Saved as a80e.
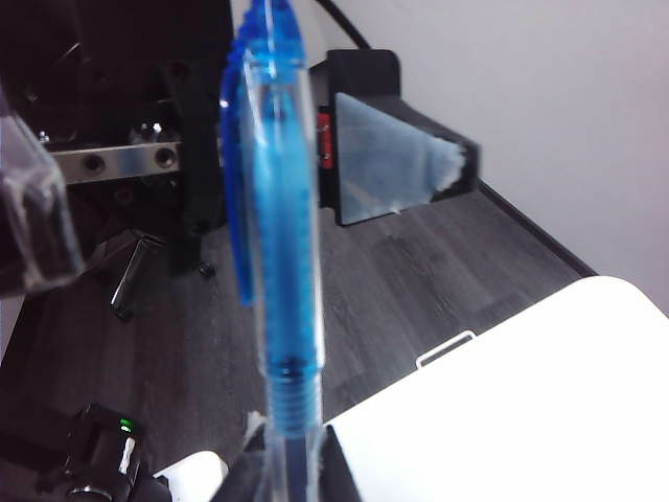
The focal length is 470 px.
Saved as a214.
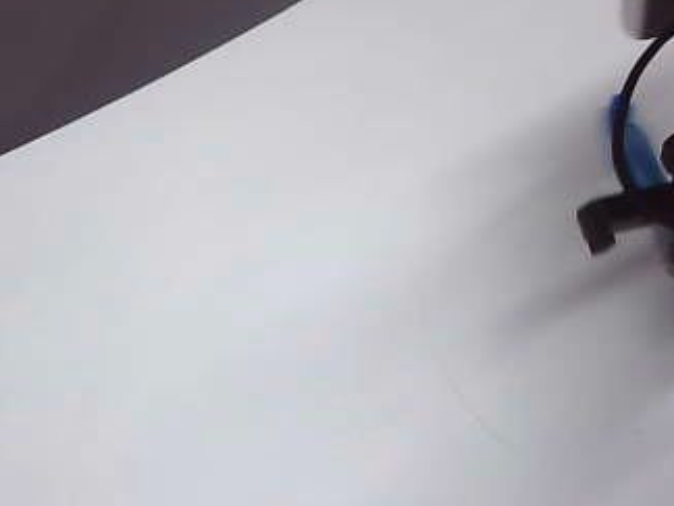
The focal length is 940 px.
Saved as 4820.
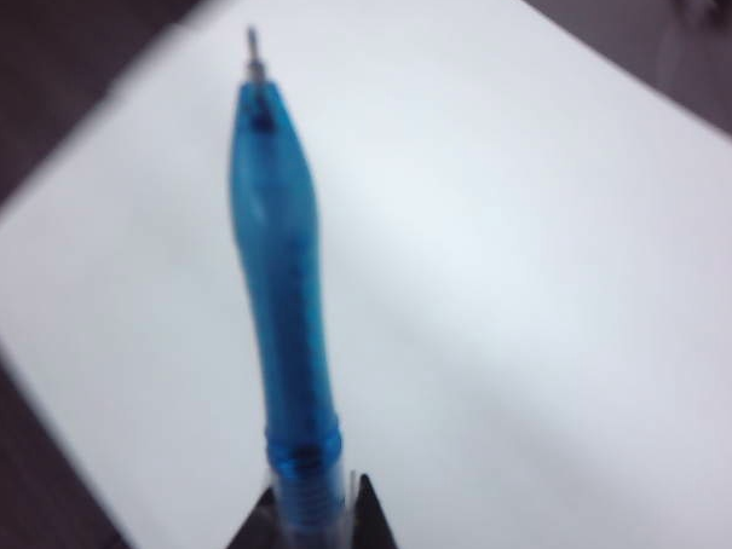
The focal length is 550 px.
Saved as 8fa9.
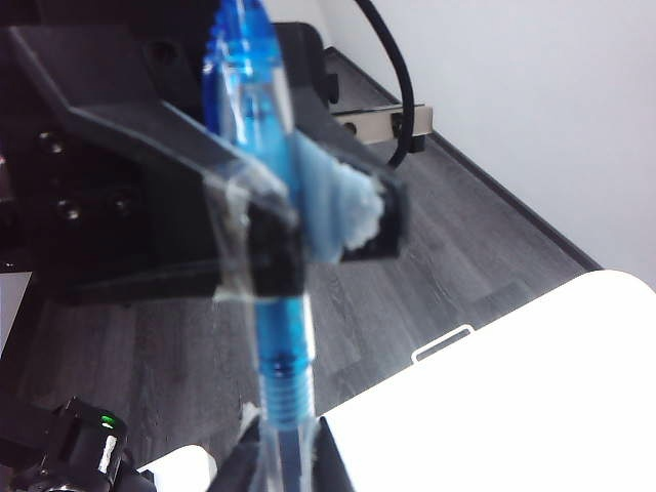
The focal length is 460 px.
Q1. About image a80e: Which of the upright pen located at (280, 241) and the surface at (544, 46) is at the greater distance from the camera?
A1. surface at (544, 46)

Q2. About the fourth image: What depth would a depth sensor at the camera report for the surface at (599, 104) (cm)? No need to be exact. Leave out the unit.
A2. 103

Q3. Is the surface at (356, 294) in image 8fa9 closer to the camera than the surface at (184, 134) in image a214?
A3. no

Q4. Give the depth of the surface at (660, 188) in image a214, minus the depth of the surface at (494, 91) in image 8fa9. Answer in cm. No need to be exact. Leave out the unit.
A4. -111

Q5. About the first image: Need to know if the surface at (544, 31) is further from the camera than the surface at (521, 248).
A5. no

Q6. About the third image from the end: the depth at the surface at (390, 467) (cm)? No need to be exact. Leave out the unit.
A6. 38

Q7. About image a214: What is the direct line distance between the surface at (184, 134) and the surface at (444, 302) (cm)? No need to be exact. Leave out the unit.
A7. 14

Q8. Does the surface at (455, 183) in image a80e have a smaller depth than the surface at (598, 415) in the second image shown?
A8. yes

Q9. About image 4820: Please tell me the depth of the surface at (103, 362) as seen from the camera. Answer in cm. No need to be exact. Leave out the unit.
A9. 40

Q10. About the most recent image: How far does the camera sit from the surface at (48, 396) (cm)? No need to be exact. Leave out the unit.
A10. 182

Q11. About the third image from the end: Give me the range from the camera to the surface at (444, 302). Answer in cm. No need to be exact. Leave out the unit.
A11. 41

